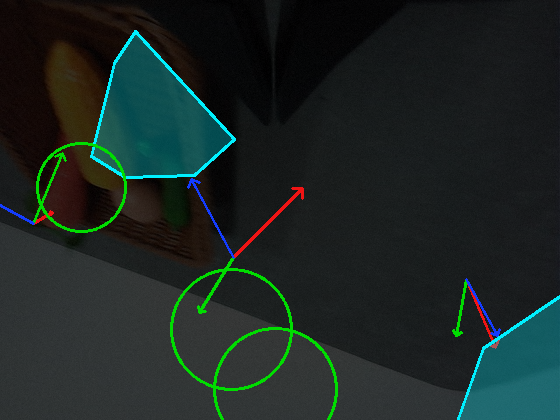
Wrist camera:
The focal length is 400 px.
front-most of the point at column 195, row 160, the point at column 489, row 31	The point at column 489, row 31
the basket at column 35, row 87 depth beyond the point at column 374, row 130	2.1 inches
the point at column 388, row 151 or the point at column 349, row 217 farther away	The point at column 349, row 217
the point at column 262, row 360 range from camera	26.6 inches
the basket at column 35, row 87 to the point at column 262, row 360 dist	20.8 inches
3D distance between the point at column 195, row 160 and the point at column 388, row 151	5.4 inches
